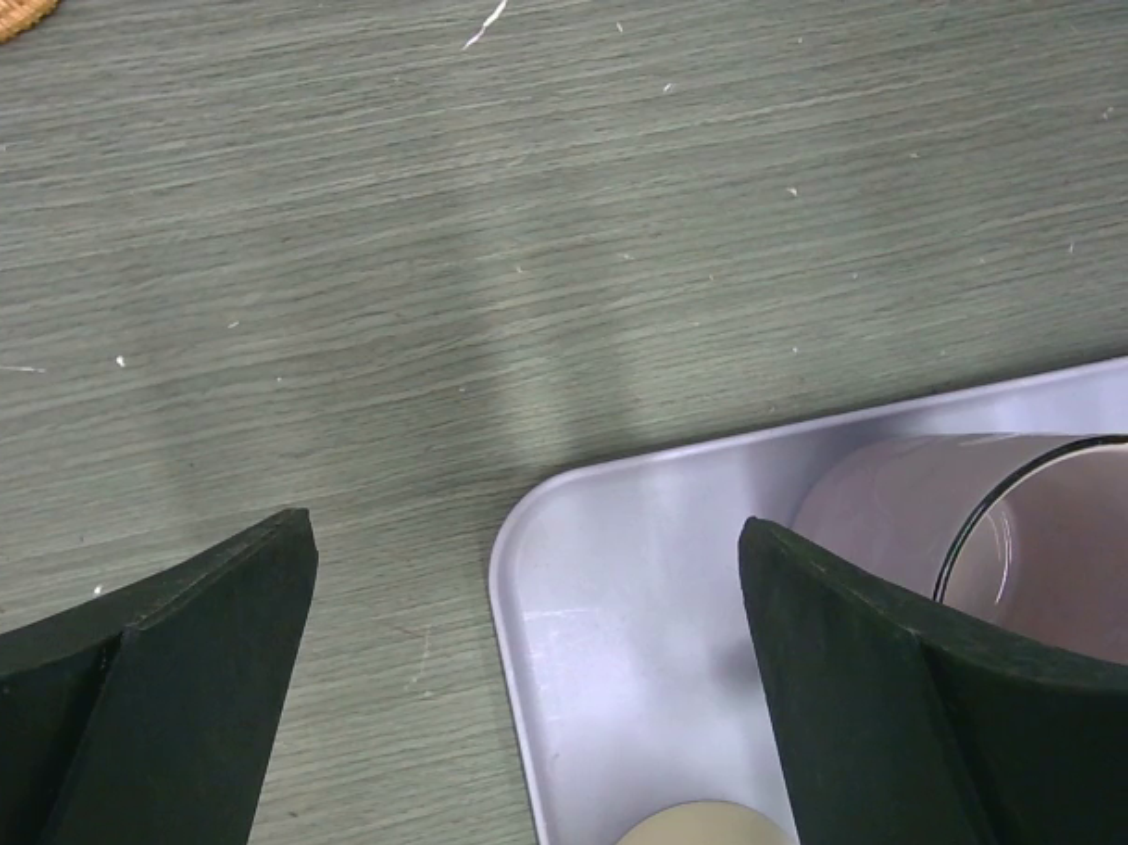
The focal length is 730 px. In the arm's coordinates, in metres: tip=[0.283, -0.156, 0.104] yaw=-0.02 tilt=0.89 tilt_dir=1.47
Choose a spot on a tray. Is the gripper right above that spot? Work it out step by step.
Tray: pixel (615, 592)
Where the gripper would land: (500, 499)
Offset right in the image ≈ 0.039 m
Offset up in the image ≈ -0.030 m
Image right, in the arm's axes = (cos(yaw), sin(yaw)) = (cos(-0.02), sin(-0.02)) = (1.000, -0.020)
Image up, in the arm's axes = (-sin(yaw), cos(yaw)) = (0.020, 1.000)
Move = offset right * image right + offset up * image up = 0.039 * (1.000, -0.020) + (-0.030) * (0.020, 1.000) = (0.038, -0.031) m
Goal = tip + move = (0.283, -0.156) + (0.038, -0.031) = (0.321, -0.187) m
Length of the move = sqrt(0.038^2 + (-0.031)^2) = 0.049 m
Lined up (within 0.02 m)? 0.049 >= 0.02, so no
